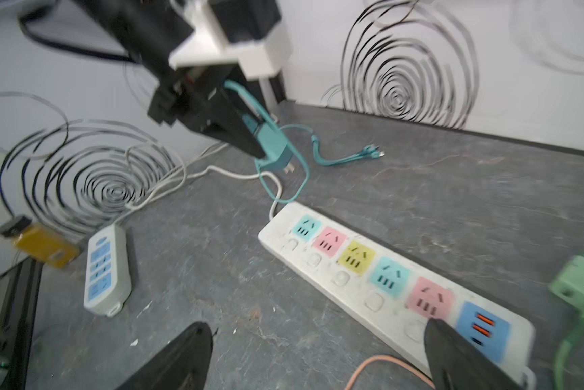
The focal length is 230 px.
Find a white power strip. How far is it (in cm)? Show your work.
Pixel: (390, 293)
Edges: (382, 340), (420, 265)
Size in pixels = sqrt((420 - 382)^2 + (340 - 265)^2) = 84 px
True size ≈ 8.0 cm
Depth = focal length * true size / size in pixels = 230 * 8.0 / 84 = 21.9 cm
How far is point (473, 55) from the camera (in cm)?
37.5
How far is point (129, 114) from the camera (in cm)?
55.3
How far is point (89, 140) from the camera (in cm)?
52.1
